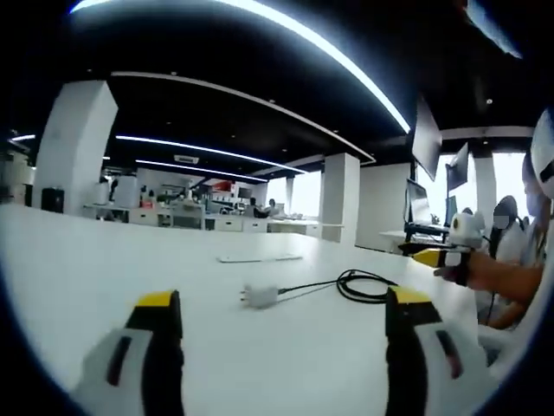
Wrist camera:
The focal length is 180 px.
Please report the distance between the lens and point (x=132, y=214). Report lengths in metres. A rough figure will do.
1.69 m

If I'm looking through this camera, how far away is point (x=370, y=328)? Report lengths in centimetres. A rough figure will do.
19 cm

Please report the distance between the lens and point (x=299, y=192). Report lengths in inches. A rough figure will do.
256 in

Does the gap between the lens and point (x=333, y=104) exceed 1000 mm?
yes

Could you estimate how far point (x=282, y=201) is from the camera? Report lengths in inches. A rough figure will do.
262 in

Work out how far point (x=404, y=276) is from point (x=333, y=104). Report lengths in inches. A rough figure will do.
123 in

